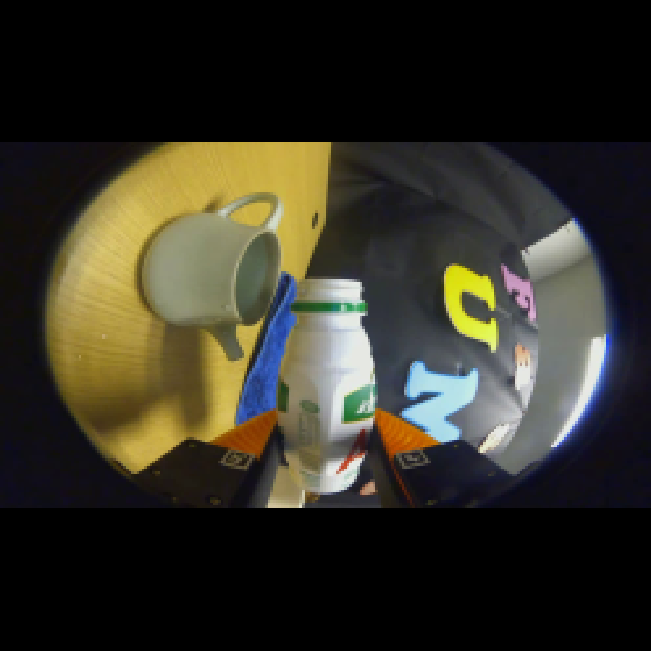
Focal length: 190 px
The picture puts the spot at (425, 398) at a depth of 42.7 cm.
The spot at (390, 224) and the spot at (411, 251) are 13.3 cm apart.
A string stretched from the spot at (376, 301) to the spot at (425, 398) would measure 34.2 cm.
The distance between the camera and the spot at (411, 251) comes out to 55.8 cm.
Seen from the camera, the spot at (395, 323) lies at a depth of 49.2 cm.
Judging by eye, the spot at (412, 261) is 55.1 cm from the camera.
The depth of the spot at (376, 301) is 51.2 cm.
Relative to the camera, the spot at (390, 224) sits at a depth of 54.2 cm.
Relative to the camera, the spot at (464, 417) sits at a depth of 41.6 cm.
